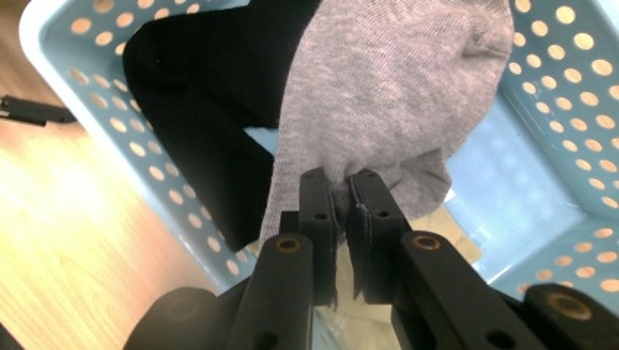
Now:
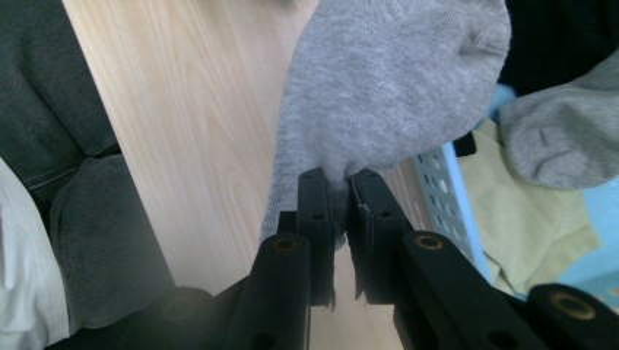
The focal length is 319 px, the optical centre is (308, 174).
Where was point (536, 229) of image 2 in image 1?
hidden
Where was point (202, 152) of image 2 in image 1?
[65, 288]
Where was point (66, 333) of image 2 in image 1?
out of view
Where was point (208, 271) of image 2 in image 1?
out of view
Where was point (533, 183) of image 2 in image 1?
hidden
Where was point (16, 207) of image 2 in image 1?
out of view
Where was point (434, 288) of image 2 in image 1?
on the gripper
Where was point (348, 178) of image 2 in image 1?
moved
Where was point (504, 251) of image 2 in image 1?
hidden
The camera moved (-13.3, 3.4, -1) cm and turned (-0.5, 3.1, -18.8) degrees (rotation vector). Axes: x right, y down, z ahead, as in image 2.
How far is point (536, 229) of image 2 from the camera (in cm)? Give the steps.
Match in image 1: hidden, so can't triangulate
Depth ≈ 22.6 cm
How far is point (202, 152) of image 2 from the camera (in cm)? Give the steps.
Match in image 1: (65, 288)
Lens distortion: small
Without the rotation = (65, 288) rotated by (0.5, -3.1, 18.8) degrees = (12, 199)
Parallax in x = 12 − 202 = -190 px
Pixels from centre = 12 − 308 = -296 px
Depth = (focal length × move right − pixels from centre × move ahead) ÷ parallax = (319 × (-13.3) − (-296) × (-1)) ÷ (-190) = (-4242.7 − 296) ÷ (-190) = -4538.7 ÷ (-190) = 23.9 cm
